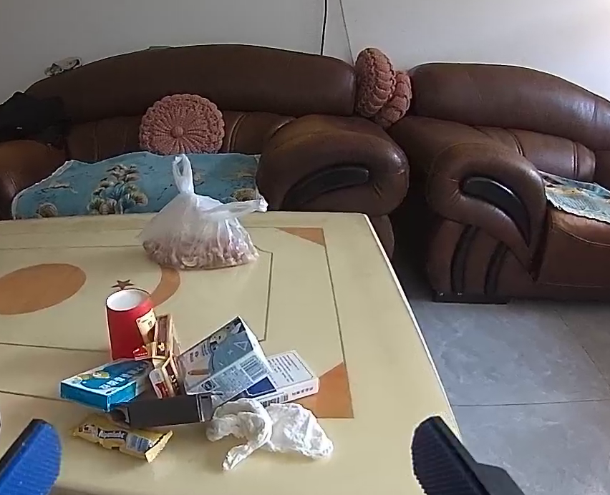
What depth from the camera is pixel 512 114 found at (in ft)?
6.274

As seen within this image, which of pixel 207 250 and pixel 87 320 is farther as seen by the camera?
pixel 207 250

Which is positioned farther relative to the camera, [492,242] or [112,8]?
[112,8]

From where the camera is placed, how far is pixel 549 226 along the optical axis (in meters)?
1.431

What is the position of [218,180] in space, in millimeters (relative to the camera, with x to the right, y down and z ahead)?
(-292, -232, 1475)

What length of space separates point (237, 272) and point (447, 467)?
0.670m

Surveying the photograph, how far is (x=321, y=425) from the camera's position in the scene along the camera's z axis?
0.429 meters

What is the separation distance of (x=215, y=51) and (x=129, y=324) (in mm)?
1778

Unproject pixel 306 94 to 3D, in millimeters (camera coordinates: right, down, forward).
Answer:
(21, -690, 1901)

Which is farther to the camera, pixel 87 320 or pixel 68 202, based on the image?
pixel 68 202

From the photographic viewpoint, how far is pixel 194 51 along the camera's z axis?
6.261 ft

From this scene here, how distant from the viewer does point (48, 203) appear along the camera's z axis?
55.18 inches

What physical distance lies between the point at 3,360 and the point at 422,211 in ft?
4.603

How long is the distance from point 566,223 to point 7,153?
221.2 centimetres

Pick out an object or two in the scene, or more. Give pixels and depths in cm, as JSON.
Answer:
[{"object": "brown armchair", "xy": [548, 189], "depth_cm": 154.3}]

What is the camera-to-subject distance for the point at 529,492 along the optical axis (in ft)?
2.678

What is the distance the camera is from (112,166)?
1569 mm

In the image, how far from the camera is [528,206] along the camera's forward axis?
144.9cm
